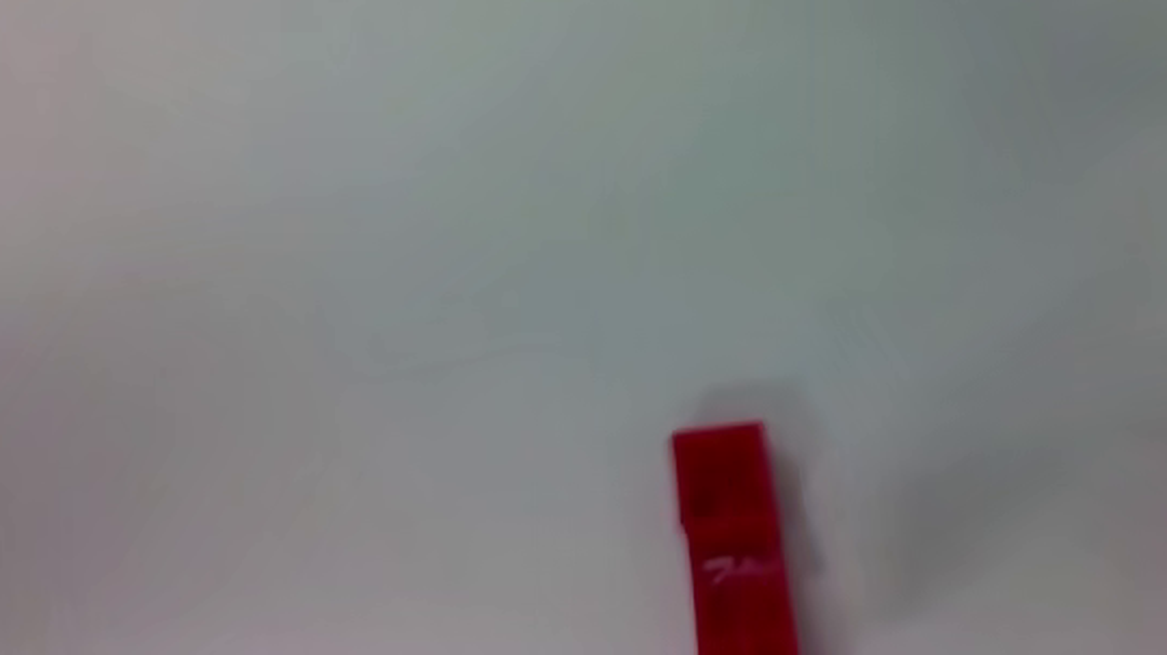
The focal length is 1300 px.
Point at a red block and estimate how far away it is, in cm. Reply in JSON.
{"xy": [729, 509], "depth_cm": 21.6}
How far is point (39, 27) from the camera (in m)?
0.249
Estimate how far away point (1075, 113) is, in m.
0.227
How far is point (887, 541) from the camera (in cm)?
21.6
